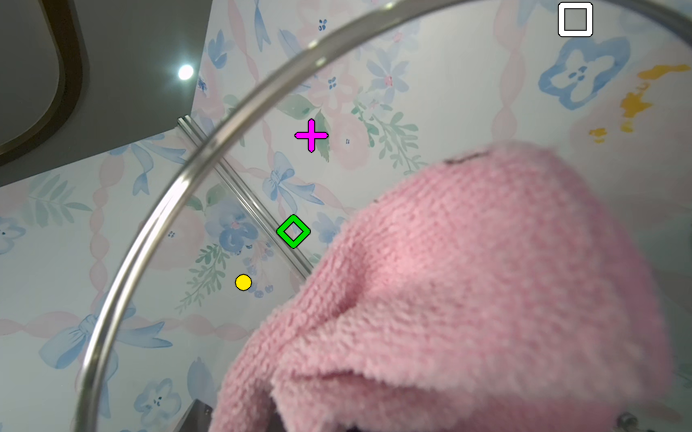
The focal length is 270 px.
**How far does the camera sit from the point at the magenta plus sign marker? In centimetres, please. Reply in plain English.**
The distance from the camera to the point at the magenta plus sign marker is 54.8 cm.

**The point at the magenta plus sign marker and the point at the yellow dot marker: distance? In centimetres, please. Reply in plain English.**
The straight-line distance between the point at the magenta plus sign marker and the point at the yellow dot marker is 38.5 cm.

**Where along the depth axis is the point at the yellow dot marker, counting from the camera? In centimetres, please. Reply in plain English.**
Relative to the camera, the point at the yellow dot marker sits at a depth of 67.0 cm.

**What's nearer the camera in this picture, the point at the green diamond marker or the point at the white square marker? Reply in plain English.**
The nearer to the camera, of the point at the green diamond marker and the point at the white square marker, is the point at the white square marker.

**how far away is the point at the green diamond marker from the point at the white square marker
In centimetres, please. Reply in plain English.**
A string stretched from the point at the white square marker to the point at the green diamond marker would measure 61.6 cm.

